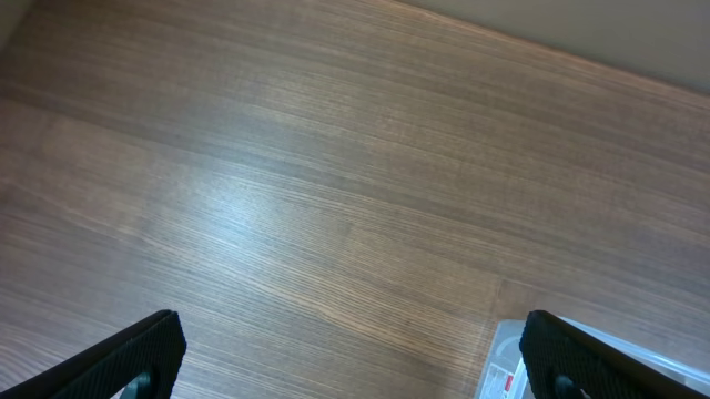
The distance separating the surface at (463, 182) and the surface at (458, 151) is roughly 4 centimetres.
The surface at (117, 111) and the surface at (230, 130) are 14 centimetres apart.
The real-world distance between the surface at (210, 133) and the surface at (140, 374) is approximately 37 centimetres.
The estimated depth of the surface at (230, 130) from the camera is 41 centimetres.
